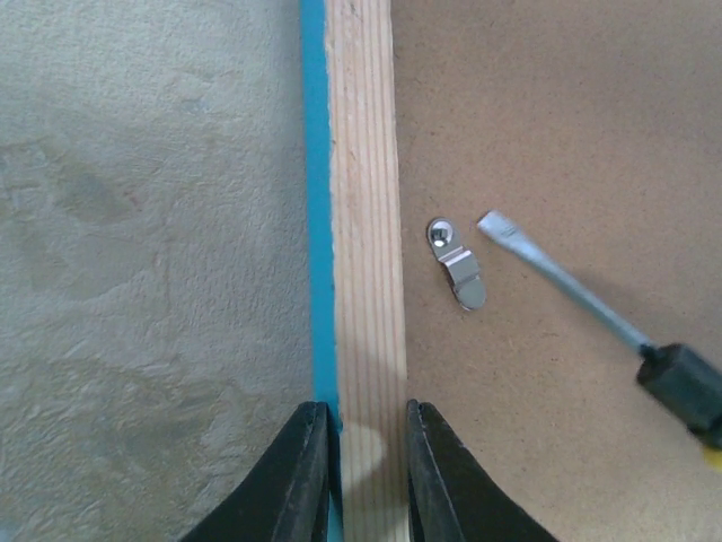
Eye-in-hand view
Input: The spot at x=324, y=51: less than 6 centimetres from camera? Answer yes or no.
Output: no
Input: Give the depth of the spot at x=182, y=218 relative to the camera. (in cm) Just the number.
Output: 9.5
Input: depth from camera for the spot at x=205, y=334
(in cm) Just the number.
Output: 9.6
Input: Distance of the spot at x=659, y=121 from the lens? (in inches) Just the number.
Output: 5.1
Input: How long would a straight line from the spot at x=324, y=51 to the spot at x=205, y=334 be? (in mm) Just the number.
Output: 64
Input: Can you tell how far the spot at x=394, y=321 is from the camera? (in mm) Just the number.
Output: 87
